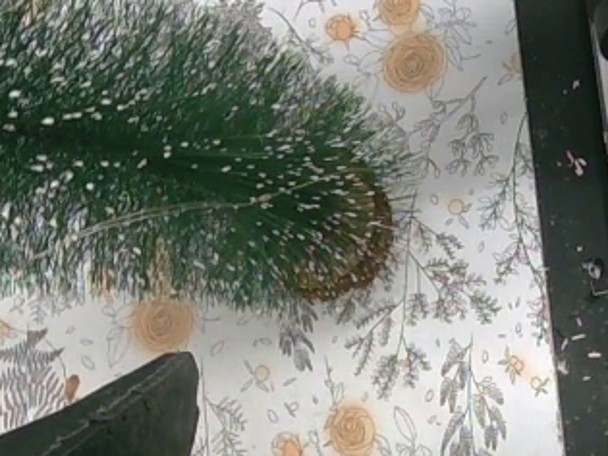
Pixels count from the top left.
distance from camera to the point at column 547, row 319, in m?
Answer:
0.389 metres
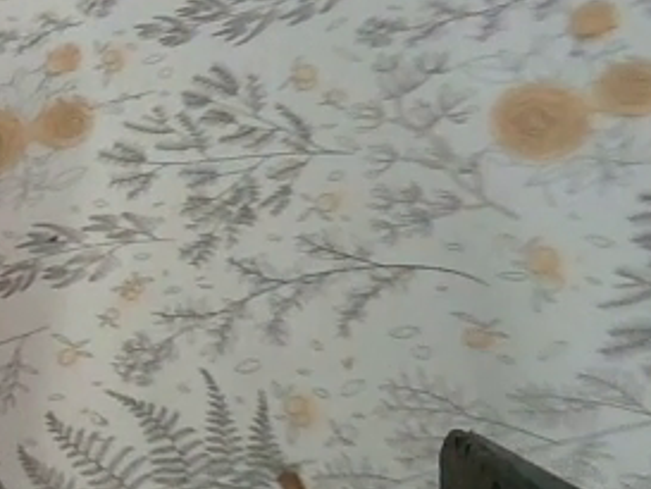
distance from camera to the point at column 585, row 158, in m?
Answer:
0.421 metres
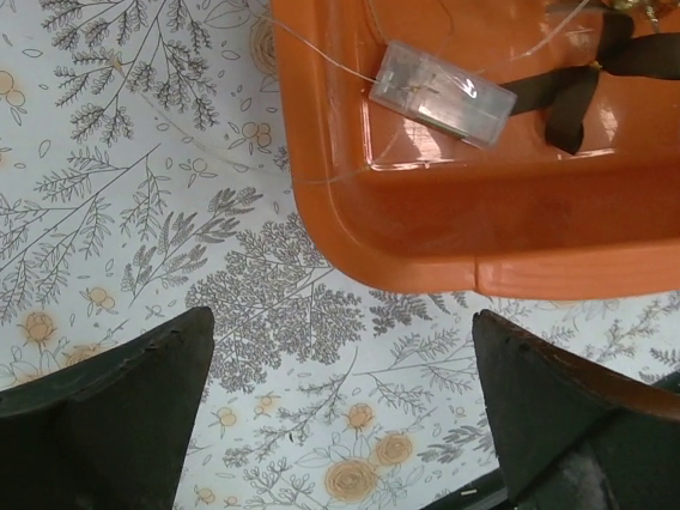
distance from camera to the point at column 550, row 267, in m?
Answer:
0.194 metres
